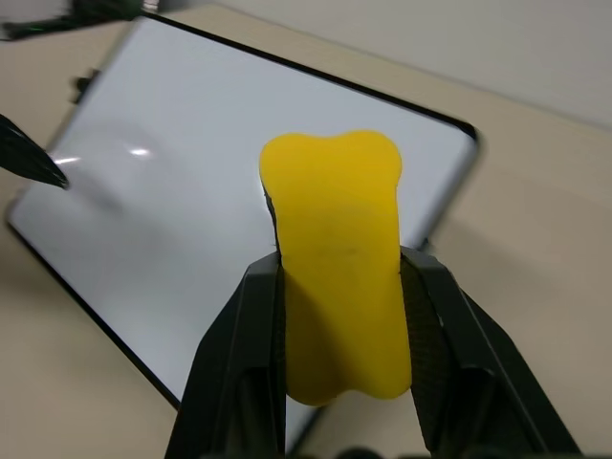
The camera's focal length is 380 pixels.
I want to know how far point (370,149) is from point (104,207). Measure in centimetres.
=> approx 21.7 centimetres
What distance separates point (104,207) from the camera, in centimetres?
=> It's 25.4 centimetres away.
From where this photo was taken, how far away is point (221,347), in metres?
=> 0.065 metres or so.
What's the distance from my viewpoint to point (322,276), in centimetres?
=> Somewhere near 8.9 centimetres.
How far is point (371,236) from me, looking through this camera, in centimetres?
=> 9.1 centimetres or so.
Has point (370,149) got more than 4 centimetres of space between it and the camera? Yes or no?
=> yes
